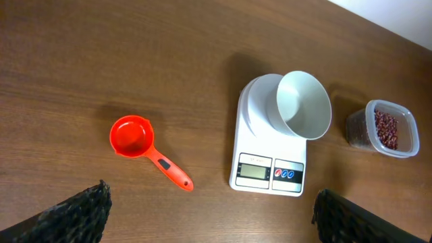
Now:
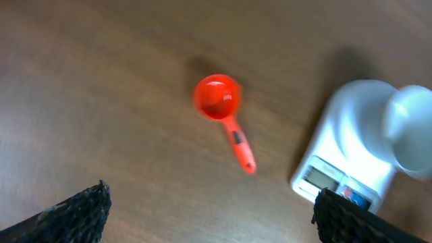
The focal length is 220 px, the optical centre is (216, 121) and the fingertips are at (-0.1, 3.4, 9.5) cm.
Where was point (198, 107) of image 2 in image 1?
[117, 151]
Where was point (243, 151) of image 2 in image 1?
[175, 173]
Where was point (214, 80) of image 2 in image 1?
[124, 122]
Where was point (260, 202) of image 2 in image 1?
[209, 211]
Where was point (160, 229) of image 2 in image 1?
out of view
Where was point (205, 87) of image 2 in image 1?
[118, 130]
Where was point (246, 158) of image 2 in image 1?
[181, 178]
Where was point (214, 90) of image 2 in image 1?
[128, 131]
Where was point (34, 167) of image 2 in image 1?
out of view
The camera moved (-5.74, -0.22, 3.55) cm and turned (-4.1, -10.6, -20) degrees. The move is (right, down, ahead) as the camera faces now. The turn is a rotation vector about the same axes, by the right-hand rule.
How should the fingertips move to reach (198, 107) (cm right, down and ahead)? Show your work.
Match in image 1: (117, 151)
Lens distortion: small
Corrected for the turn = (117, 151) rotated by (4.1, 10.6, 20) degrees = (161, 107)
Disparity in x = 161 - 198 = -37 px
Pixels from centre = 161 - 216 = -55 px
Depth = (focal length × move right - pixels from centre × move ahead) / disparity = (220 × (-5.74) - (-55) × 3.55) / (-37) = (-1262.8 - (-195.25)) / (-37) = -1067.55 / (-37) = 28.9 cm
Right of the camera = (x - centre x) × depth / focal length = (198 - 216) × 28.9 / 220 = -2.4 cm
Down from the camera = (y - centre y) × depth / focal length = (107 - 121) × 28.9 / 220 = -1.8 cm
From the fingertips = (right, down, depth) - fingertips = (-2.4, -1.8, 28.9) - (-0.1, 3.4, 9.5) = (-2.3, -5.2, 19.4) cm
Between the fingers? no
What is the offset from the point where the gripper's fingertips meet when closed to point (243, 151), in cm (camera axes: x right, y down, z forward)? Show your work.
Match in image 1: (175, 173)
Lens distortion: small
Corrected for the turn = (175, 173) rotated by (4.1, 10.6, 20) degrees = (204, 146)
Disparity in x = 204 - 243 = -39 px
Pixels from centre = 204 - 216 = -12 px
Depth = (focal length × move right - pixels from centre × move ahead) / disparity = (220 × (-5.74) - (-12) × 3.55) / (-39) = (-1262.8 - (-42.6)) / (-39) = -1220.2 / (-39) = 31.3 cm
Right of the camera = (x - centre x) × depth / focal length = (243 - 216) × 31.3 / 220 = 3.8 cm
Down from the camera = (y - centre y) × depth / focal length = (151 - 121) × 31.3 / 220 = 4.3 cm
From the fingertips = (right, down, depth) - fingertips = (3.8, 4.3, 31.3) - (-0.1, 3.4, 9.5) = (3.9, 0.9, 21.8) cm
Between the fingers? no
